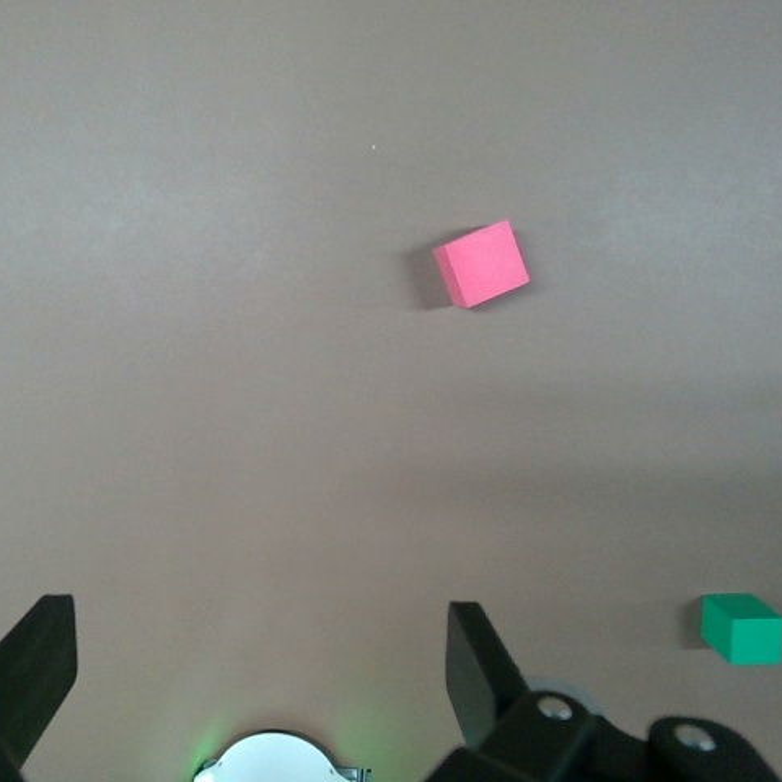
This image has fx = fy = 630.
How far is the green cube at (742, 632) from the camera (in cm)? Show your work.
True size ≈ 7.0 cm
Opposite edges: (742, 593), (742, 663)
Apparent size = 663 - 593 = 70 px
Distance = focal length × true size / apparent size = 630 × 7.0 / 70 = 63.0 cm
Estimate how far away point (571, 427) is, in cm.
63.6
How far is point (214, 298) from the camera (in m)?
0.627
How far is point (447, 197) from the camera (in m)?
0.602
